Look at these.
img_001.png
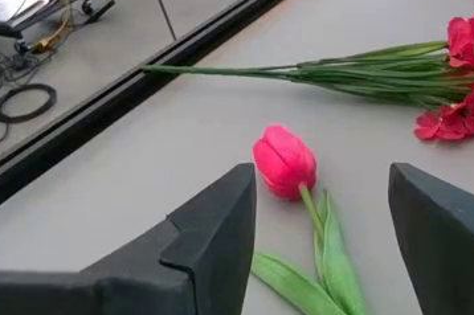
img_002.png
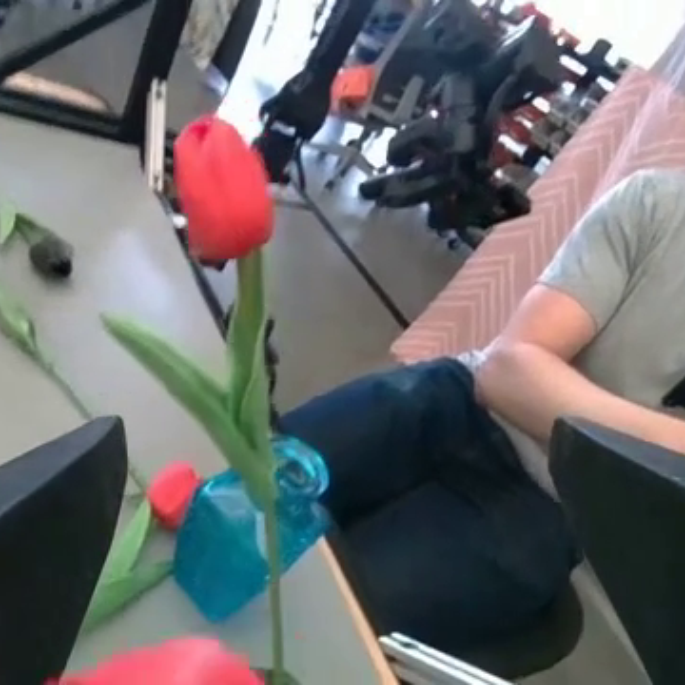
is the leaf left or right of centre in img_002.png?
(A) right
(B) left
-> B
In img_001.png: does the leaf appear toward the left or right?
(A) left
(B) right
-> B
